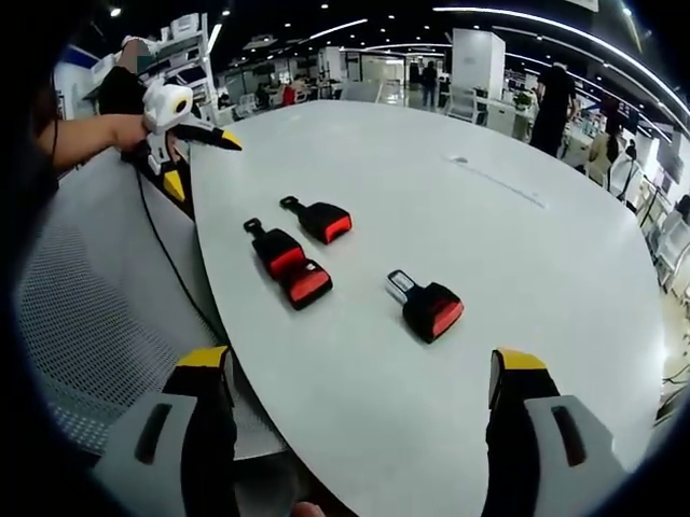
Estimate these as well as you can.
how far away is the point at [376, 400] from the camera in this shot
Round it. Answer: I'd estimate 17 cm.
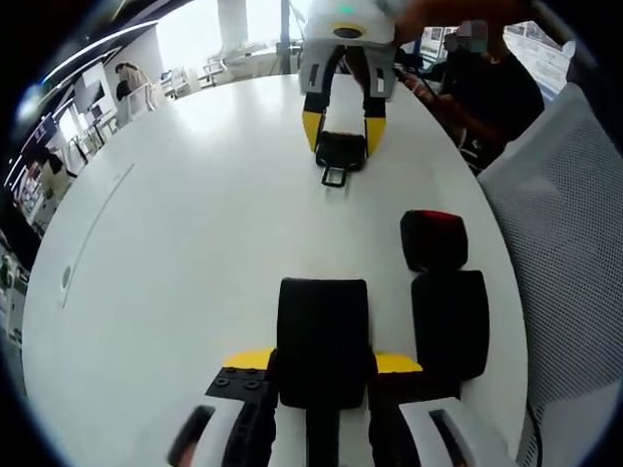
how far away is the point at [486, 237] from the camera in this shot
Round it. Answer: I'd estimate 16 cm.
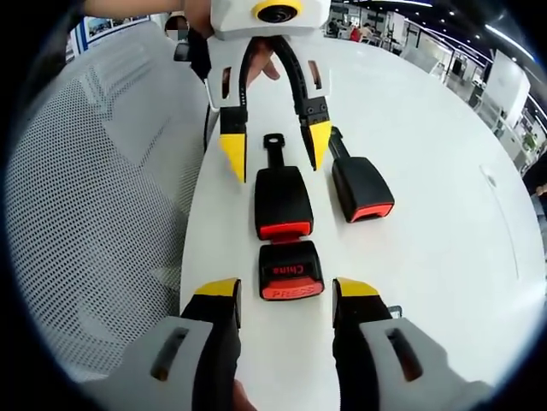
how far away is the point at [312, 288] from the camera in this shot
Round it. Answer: I'd estimate 12 cm.
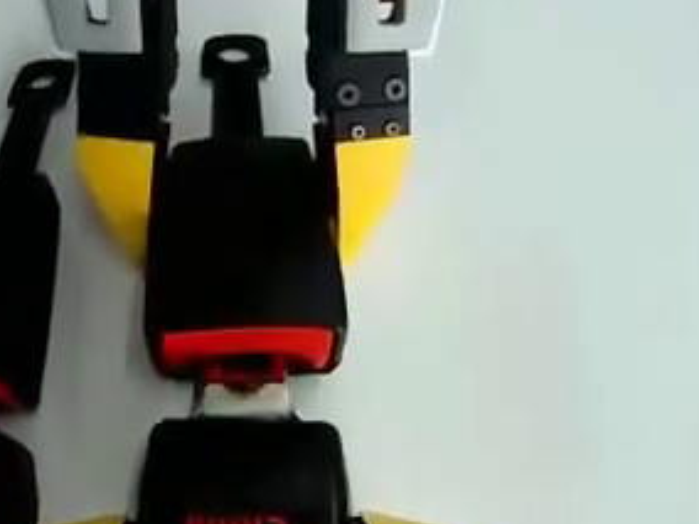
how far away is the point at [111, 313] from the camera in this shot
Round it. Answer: I'd estimate 14 cm.
